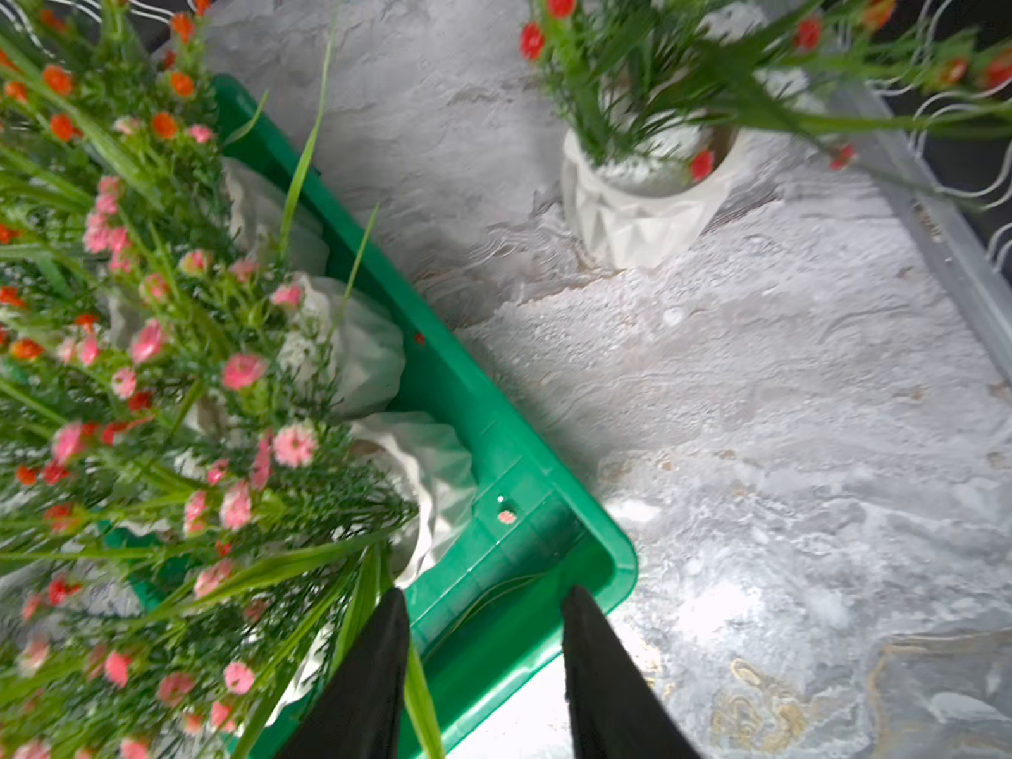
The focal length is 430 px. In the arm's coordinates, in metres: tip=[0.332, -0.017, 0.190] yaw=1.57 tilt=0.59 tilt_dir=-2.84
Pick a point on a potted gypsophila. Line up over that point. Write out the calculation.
Potted gypsophila: pixel (660, 77)
Going straight down, the gripper lands at: (548, 491)
Error right in the image ≈ 0.054 m
Error up in the image ≈ 0.172 m
Image right, in the arm's axes = (cos(yaw), sin(yaw)) = (cos(1.57), sin(1.57)) = (0.001, 1.000)
Image up, in the arm's axes = (-sin(yaw), cos(yaw)) = (-1.000, 0.001)
Move = error right * image right + error up * image up = 0.054 * (0.001, 1.000) + 0.172 * (-1.000, 0.001) = (-0.172, 0.054) m
New position = tip + move = (0.332, -0.017) + (-0.172, 0.054) = (0.160, 0.037) m
Distance to move = sqrt((-0.172)^2 + 0.054^2) = 0.180 m
Lined up before the move (within 0.02 m)? 0.180 >= 0.02, so no
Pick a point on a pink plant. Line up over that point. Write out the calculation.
Pink plant: pixel (293, 441)
Going straight down, the gripper lands at: (548, 491)
Error right in the image ≈ -0.053 m
Error up in the image ≈ 0.035 m
Image right, in the arm's axes = (cos(yaw), sin(yaw)) = (cos(1.57), sin(1.57)) = (0.001, 1.000)
Image up, in the arm's axes = (-sin(yaw), cos(yaw)) = (-1.000, 0.001)
Move = error right * image right + error up * image up = -0.053 * (0.001, 1.000) + 0.035 * (-1.000, 0.001) = (-0.035, -0.053) m
New position = tip + move = (0.332, -0.017) + (-0.035, -0.053) = (0.297, -0.070) m
Distance to move = sqrt((-0.035)^2 + (-0.053)^2) = 0.064 m
Lined up before the move (within 0.02 m)? 0.064 >= 0.02, so no
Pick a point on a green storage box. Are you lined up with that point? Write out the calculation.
Green storage box: pixel (483, 602)
Going straight down, the gripper lands at: (548, 491)
Error right in the image ≈ -0.042 m
Error up in the image ≈ -0.068 m
Image right, in the arm's axes = (cos(yaw), sin(yaw)) = (cos(1.57), sin(1.57)) = (0.001, 1.000)
Image up, in the arm's axes = (-sin(yaw), cos(yaw)) = (-1.000, 0.001)
Move = error right * image right + error up * image up = -0.042 * (0.001, 1.000) + (-0.068) * (-1.000, 0.001) = (0.068, -0.042) m
New position = tip + move = (0.332, -0.017) + (0.068, -0.042) = (0.400, -0.059) m
Distance to move = sqrt(0.068^2 + (-0.042)^2) = 0.080 m
Lined up (within 0.02 m)? 0.080 >= 0.02, so no
